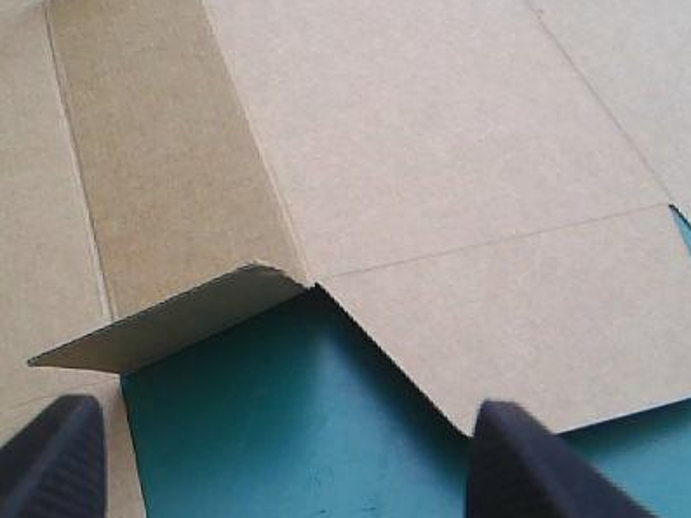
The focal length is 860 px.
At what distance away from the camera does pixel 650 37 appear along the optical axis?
0.493 m

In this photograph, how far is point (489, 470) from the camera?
4.45 inches

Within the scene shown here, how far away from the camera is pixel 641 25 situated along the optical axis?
498mm

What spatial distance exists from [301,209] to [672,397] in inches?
6.90

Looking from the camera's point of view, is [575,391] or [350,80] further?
[350,80]

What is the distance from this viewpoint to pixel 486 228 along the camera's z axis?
1.335ft

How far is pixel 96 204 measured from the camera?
1.433ft

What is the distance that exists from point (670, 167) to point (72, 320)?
30.1 cm

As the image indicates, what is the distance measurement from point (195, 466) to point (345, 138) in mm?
180

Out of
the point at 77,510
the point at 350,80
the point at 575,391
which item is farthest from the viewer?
the point at 350,80

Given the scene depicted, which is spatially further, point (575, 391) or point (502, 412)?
point (575, 391)

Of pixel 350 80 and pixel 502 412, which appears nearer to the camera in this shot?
pixel 502 412

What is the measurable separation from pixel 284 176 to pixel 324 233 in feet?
0.136

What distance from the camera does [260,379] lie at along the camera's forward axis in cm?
38.2

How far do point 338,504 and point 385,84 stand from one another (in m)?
0.228

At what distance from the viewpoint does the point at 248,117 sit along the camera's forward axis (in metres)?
0.442

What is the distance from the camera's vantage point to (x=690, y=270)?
400mm

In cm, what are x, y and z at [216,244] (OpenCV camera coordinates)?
(-6.1, -0.7, 40.4)

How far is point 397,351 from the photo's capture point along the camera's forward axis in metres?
0.355

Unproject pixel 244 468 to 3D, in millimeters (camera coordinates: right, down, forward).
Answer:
(-42, 87, 360)

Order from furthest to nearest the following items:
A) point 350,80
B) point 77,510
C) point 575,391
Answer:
point 350,80 → point 575,391 → point 77,510

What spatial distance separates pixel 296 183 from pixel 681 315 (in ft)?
0.590

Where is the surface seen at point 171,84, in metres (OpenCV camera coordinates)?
(-0.095, -0.095, 0.460)
